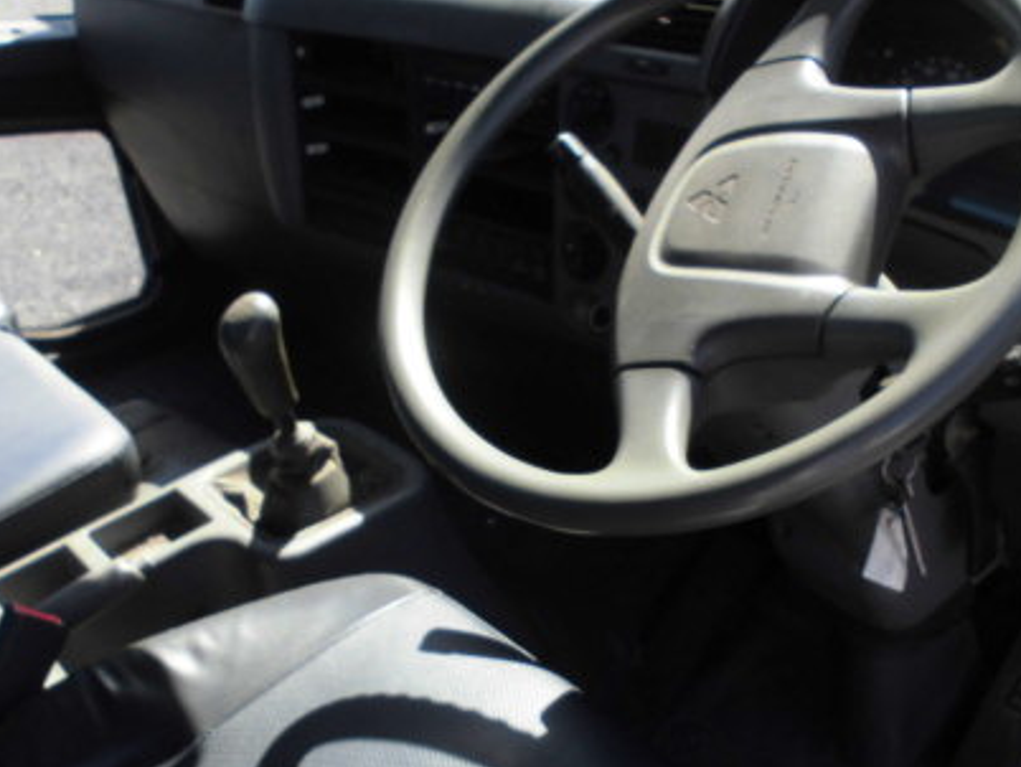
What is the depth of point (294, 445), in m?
0.966
